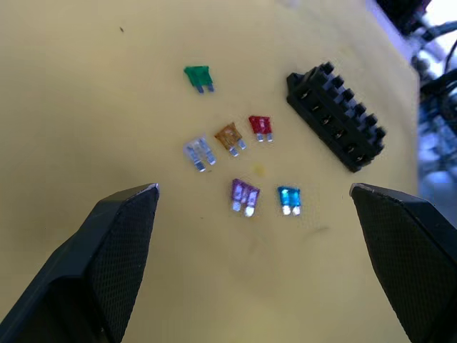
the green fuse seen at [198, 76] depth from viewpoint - 0.189m
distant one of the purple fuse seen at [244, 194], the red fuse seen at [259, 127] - The red fuse
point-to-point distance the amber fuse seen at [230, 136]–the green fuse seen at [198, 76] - 0.045m
